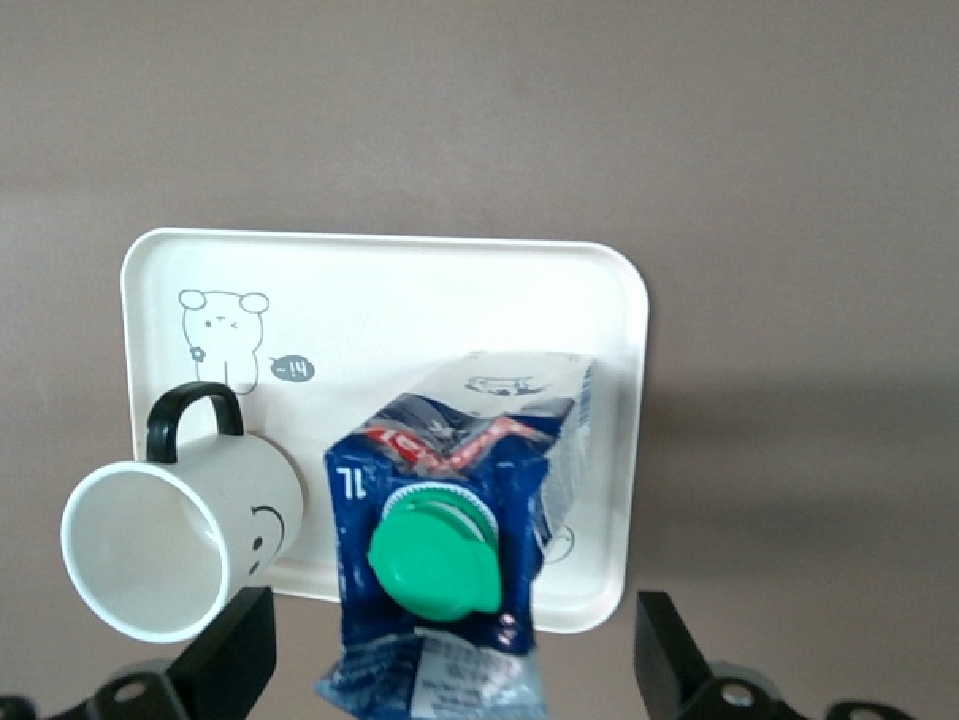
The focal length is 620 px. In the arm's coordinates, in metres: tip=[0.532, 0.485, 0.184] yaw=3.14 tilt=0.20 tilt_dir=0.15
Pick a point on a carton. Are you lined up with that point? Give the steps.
Carton: pixel (458, 541)
Going straight down, the gripper lands at: (461, 606)
Error right in the image ≈ 0.004 m
Error up in the image ≈ 0.024 m
Image right, in the arm's axes = (cos(yaw), sin(yaw)) = (cos(3.14), sin(3.14)) = (-1.000, 0.002)
Image up, in the arm's axes = (-sin(yaw), cos(yaw)) = (-0.002, -1.000)
Move = error right × image right + error up × image up = 0.004 × (-1.000, 0.002) + 0.024 × (-0.002, -1.000) = (-0.004, -0.024) m
New position = tip + move = (0.532, 0.485) + (-0.004, -0.024) = (0.528, 0.461) m
Distance to move = √((-0.004)² + (-0.024)²) = 0.024 m
Lined up (within 0.02 m)? 0.024 ≥ 0.02, so no
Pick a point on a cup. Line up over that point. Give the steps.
Cup: pixel (173, 532)
Going straight down, the gripper lands at: (461, 606)
Error right in the image ≈ -0.211 m
Error up in the image ≈ -0.051 m (measured in the arm's xy plane; from this camera angle, the point appears above the landing spot)
Image right, in the arm's axes = (cos(yaw), sin(yaw)) = (cos(3.14), sin(3.14)) = (-1.000, 0.002)
Image up, in the arm's axes = (-sin(yaw), cos(yaw)) = (-0.002, -1.000)
Move = error right × image right + error up × image up = -0.211 × (-1.000, 0.002) + (-0.051) × (-0.002, -1.000) = (0.211, 0.051) m
New position = tip + move = (0.532, 0.485) + (0.211, 0.051) = (0.743, 0.536) m
Distance to move = √(0.211² + 0.051²) = 0.217 m
Lined up already (within 0.02 m)? 0.217 ≥ 0.02, so no
